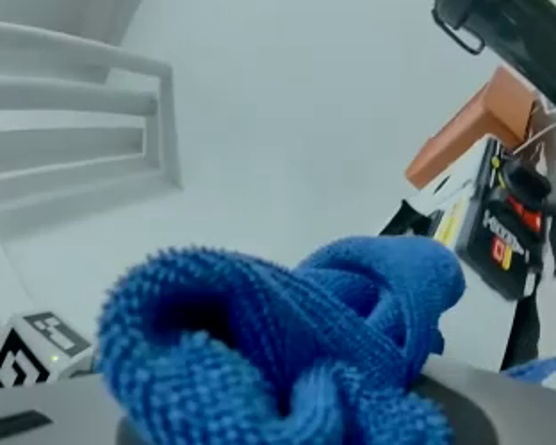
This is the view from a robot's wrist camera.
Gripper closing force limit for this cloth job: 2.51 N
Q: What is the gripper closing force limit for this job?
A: The gripper closing force limit is 2.51 N.
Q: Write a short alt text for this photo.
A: A crumpled blue textured cloth close to the camera, with a pale wall behind it and boxes off to the right.
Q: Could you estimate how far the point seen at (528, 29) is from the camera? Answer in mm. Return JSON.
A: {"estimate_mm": 132}
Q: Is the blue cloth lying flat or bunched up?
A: The blue cloth is bunched up.
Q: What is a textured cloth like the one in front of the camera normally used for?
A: It is normally used for wiping, cleaning or drying things.
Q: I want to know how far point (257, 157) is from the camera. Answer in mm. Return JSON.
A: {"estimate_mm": 1179}
